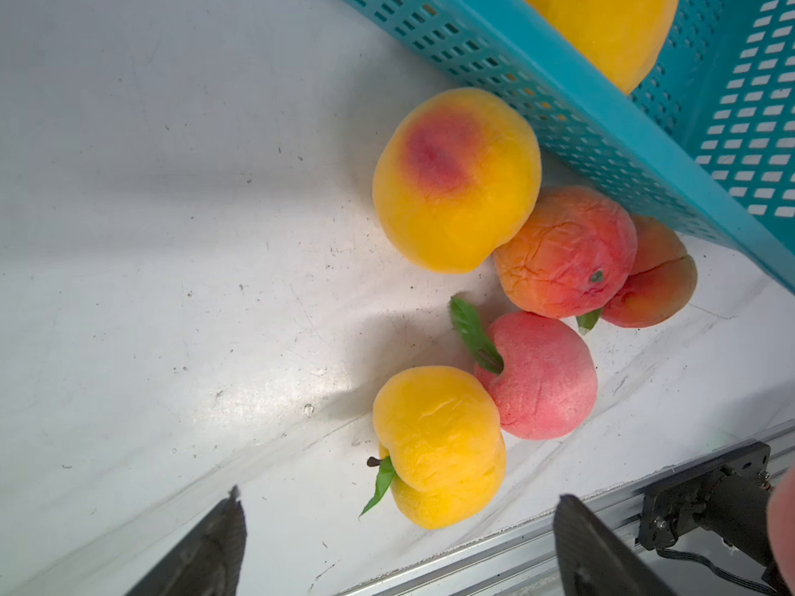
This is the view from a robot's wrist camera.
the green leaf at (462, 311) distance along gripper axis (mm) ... 145
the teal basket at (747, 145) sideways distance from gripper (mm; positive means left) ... -241
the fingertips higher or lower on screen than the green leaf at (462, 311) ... lower
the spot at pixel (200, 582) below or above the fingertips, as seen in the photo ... below
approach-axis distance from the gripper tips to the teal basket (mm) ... 199
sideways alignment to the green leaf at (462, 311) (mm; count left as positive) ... -49
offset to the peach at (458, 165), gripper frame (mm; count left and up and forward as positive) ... [-29, 69, 90]
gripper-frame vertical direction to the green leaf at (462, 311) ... down
